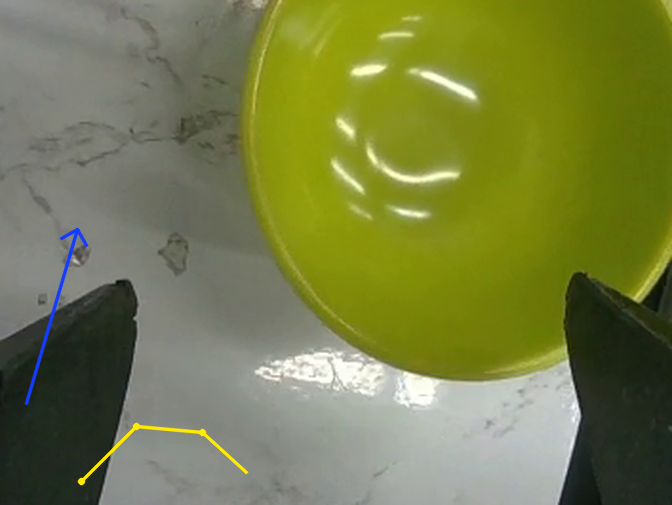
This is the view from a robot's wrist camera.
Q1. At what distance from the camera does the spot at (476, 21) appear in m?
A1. Its depth is about 0.190 m.

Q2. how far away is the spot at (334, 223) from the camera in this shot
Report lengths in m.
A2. About 0.188 m from the camera.

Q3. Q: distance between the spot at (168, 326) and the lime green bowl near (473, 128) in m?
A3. It's about 0.099 m.

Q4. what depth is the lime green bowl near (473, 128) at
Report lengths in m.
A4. 0.203 m or so.

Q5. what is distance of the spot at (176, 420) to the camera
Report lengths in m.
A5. It's roughly 0.210 m from the lens.

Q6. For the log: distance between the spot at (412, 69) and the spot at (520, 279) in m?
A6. Somewhere around 0.062 m.

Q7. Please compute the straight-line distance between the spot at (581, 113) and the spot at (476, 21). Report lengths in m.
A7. About 0.037 m.

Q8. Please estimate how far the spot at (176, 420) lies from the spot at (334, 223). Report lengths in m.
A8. approx 0.072 m

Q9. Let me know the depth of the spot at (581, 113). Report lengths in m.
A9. The camera is 0.192 m from the spot at (581, 113).

